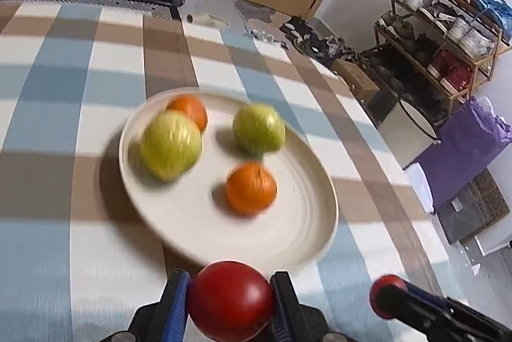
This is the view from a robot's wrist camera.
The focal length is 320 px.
I'm about to grab the orange at x=251, y=189. How wide is it in mm? Tell me briefly.
=> Width-wise, the orange at x=251, y=189 comes in at 39 millimetres.
Any idea how far the orange at x=251, y=189 is from the cream plate at x=190, y=215 in mm? Use a full sentence.
=> The segment joining the orange at x=251, y=189 and the cream plate at x=190, y=215 has a length of 50 millimetres.
